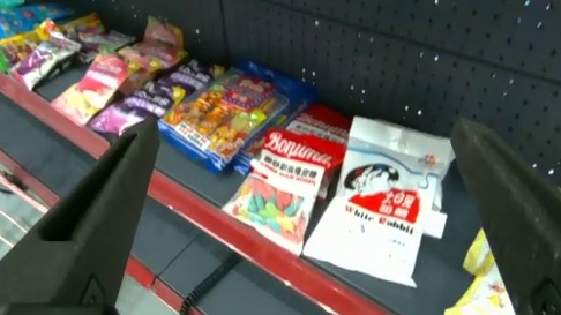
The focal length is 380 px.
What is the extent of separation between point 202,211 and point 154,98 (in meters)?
0.268

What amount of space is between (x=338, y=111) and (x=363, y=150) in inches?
6.27

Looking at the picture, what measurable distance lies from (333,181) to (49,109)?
56.5cm

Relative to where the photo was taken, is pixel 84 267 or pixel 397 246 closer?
pixel 84 267

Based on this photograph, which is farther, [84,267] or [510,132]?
[510,132]

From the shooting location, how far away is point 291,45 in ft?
2.176

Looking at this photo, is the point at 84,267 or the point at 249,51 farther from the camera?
the point at 249,51

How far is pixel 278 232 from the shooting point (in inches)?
20.13

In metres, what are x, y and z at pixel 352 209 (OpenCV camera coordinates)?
(0.096, 0.069, 0.503)

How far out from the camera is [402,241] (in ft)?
1.571

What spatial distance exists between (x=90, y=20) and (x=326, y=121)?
69.1 centimetres

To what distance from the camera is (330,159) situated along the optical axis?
1.785ft

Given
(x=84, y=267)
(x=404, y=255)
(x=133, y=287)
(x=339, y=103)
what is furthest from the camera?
(x=133, y=287)

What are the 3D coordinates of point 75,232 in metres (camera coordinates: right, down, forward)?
(-0.044, 0.016, 0.082)

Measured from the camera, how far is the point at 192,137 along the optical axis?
604 mm

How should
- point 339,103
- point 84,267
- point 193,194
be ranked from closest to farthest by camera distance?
point 84,267, point 193,194, point 339,103

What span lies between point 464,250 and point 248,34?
0.506 meters

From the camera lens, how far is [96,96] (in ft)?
2.316

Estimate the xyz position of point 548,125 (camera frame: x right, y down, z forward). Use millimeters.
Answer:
(357, -43, 504)

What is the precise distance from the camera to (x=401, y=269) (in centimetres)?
47.0

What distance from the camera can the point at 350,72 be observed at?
2.062 ft

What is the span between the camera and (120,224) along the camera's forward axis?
9.6cm

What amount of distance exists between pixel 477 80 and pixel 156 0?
2.127ft
